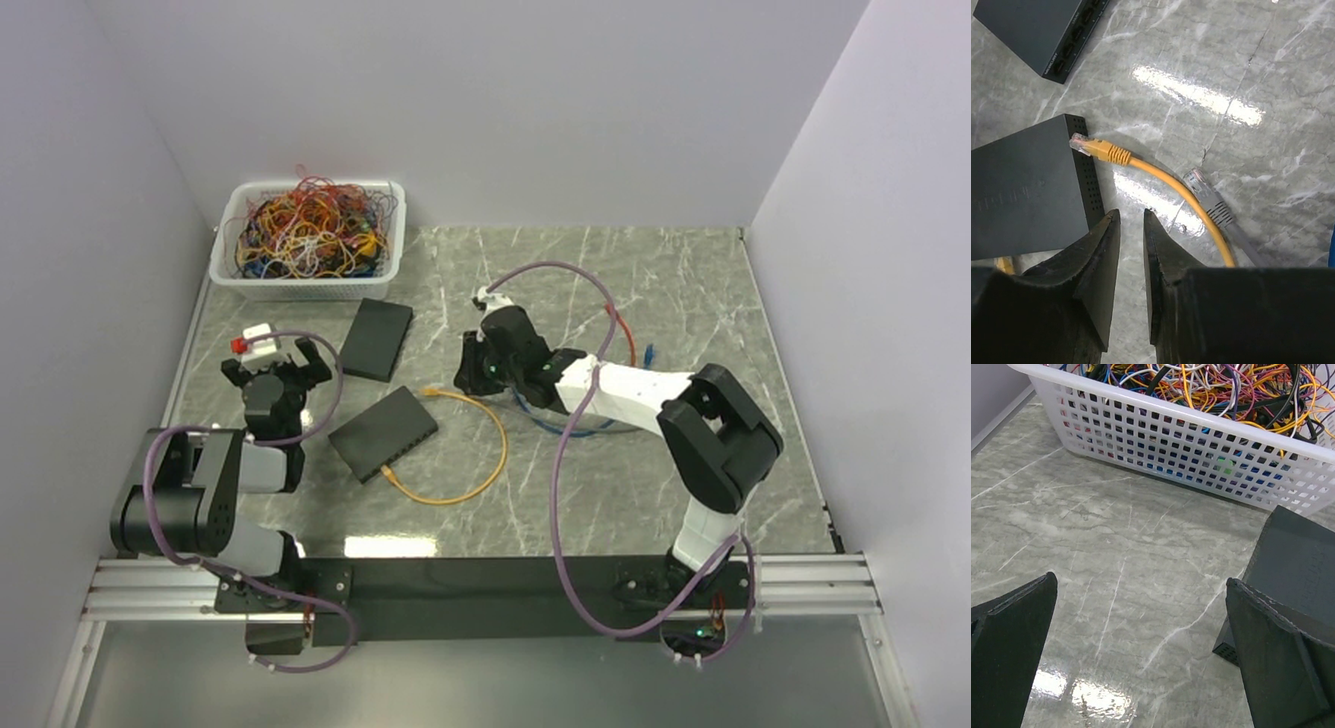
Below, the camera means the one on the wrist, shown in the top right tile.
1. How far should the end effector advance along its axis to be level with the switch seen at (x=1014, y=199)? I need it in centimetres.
6 cm.
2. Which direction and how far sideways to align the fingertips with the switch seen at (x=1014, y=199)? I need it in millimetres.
Left 100 mm.
